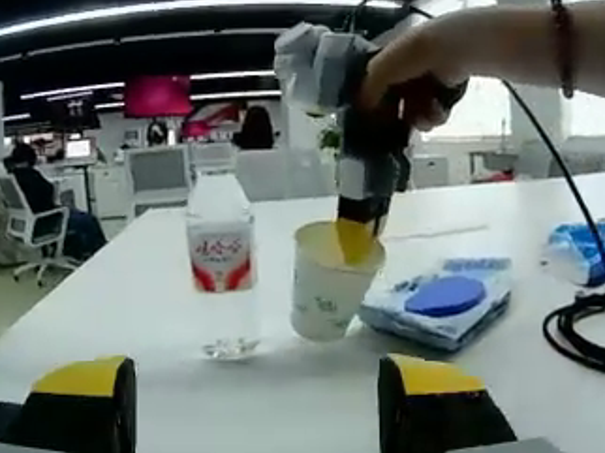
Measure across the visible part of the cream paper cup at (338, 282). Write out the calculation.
Real size ≈ 6.0 cm
Edges: (293, 280), (370, 284)
Size in pixels = √((370 − 293)² + (284 − 280)²) = 77 px
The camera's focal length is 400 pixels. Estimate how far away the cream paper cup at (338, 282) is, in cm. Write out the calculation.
Depth = focal length × real size ÷ size in pixels = 400 × 6.0 ÷ 77 = 31.2 cm
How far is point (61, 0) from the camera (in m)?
3.614
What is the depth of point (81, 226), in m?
3.180
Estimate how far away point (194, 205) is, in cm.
30.1
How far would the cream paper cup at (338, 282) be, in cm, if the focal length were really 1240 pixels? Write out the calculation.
Depth = focal length × real size ÷ size in pixels = 1240 × 6.0 ÷ 77 = 96.6 cm
